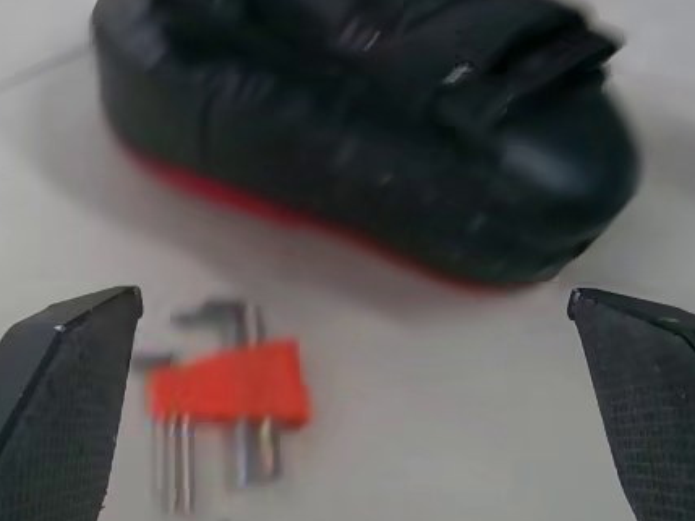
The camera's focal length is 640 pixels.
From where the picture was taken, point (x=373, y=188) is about two hundred ten millimetres away.
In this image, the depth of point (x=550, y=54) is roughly two hundred nineteen millimetres.
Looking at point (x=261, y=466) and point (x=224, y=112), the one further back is point (x=224, y=112).
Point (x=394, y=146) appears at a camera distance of two hundred two millimetres.
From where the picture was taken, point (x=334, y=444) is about one hundred eighty-nine millimetres away.
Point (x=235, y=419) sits one hundred eighty-six millimetres from the camera.
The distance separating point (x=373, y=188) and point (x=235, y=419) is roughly eighty-five millimetres.
